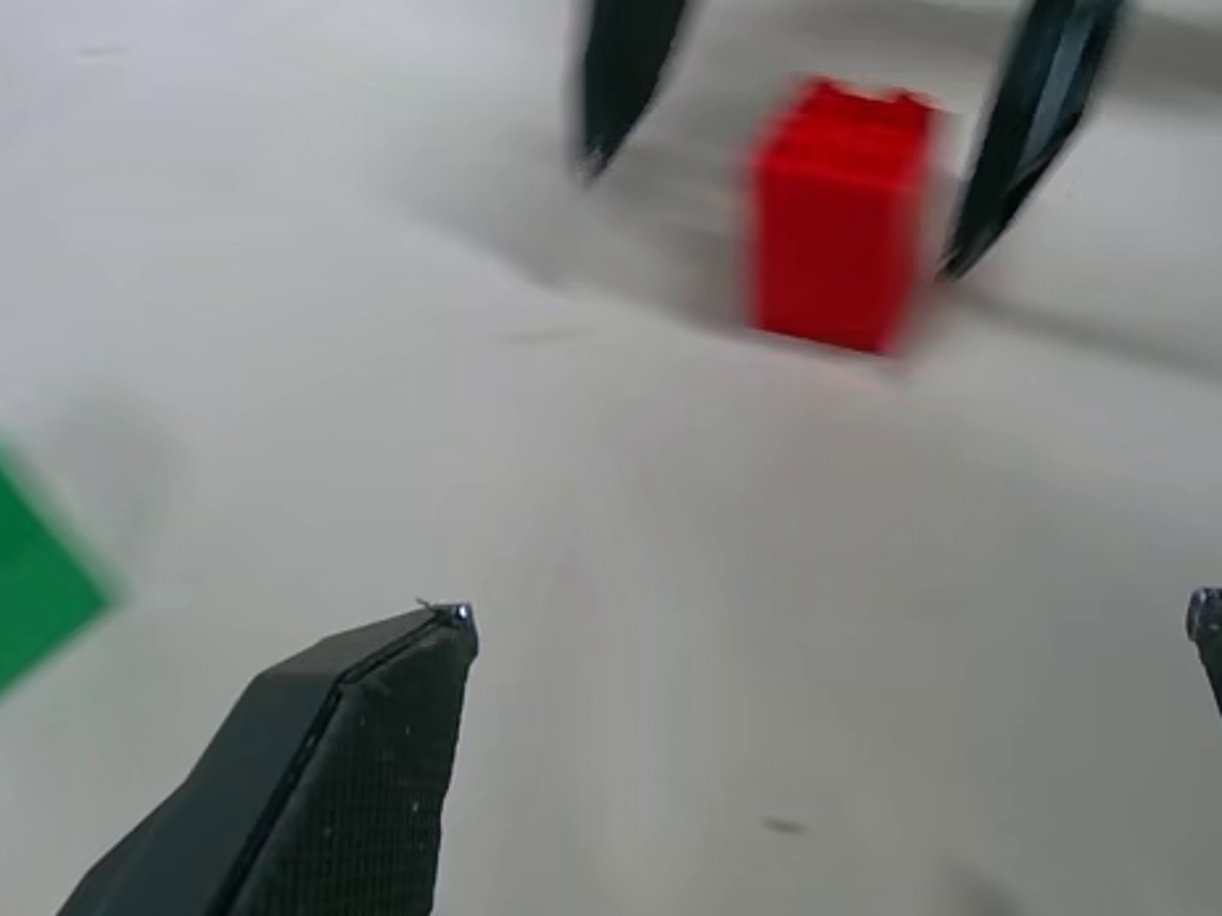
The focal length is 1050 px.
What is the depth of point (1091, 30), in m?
0.179
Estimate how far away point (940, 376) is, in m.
0.211
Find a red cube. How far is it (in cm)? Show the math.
Location: (840, 162)
Opposite edges: (825, 341), (846, 89)
Span in pixels = √((846 - 825)² + (341 - 89)²) = 253 px
Physical span ≈ 4.9 cm
Depth = focal length · physical span / span in pixels = 1050 · 4.9 / 253 = 20.3 cm
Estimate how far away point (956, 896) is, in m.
0.138
